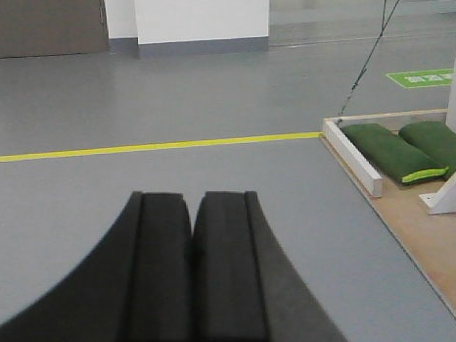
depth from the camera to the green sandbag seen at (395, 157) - 1.78m
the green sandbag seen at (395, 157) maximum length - 0.40m
